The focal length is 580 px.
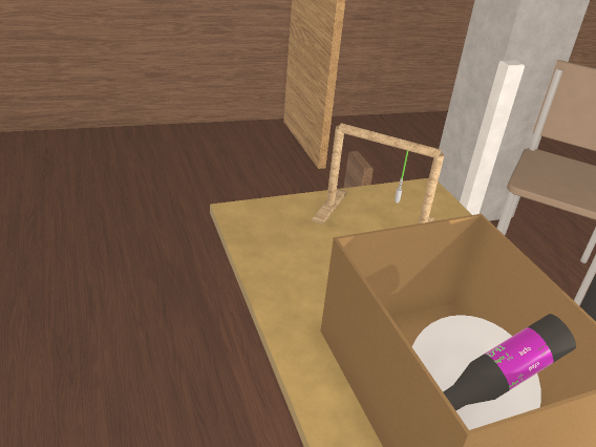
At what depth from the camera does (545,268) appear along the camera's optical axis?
2.564 meters

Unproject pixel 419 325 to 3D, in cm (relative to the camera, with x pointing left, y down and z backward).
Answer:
(-23.6, 20.0, -111.5)

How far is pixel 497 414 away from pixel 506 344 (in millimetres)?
116

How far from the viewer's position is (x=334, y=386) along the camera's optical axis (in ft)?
3.223

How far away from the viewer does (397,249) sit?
40.44 inches

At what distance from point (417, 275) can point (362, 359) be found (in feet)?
0.788

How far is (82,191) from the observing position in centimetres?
278.4

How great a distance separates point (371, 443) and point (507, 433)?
0.258 m

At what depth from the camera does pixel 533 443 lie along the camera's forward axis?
0.744 meters

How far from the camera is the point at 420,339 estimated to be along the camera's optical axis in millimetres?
883

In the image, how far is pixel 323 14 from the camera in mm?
2798

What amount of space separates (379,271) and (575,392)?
1.225ft

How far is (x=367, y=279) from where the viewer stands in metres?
1.046

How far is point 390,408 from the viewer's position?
2.776 ft

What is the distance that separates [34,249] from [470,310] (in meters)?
1.914

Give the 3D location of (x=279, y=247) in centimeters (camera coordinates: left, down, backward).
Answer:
(4.1, 5.3, -129.4)

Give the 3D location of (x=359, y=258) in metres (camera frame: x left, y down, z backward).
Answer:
(-0.108, 0.062, -1.007)
